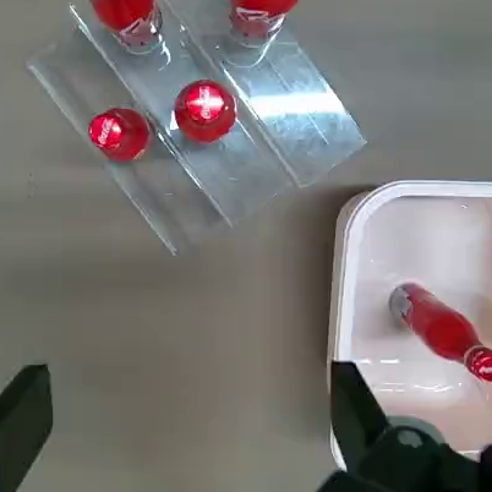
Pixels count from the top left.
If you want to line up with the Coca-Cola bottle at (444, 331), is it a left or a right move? right
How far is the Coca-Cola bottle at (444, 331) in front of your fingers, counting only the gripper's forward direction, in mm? 327
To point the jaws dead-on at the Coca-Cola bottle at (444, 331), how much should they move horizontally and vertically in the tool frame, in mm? right by 242 and down by 121
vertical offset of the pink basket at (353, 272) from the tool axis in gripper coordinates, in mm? down by 51
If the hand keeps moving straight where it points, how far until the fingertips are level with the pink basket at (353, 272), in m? 0.304
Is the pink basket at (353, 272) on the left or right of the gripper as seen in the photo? right
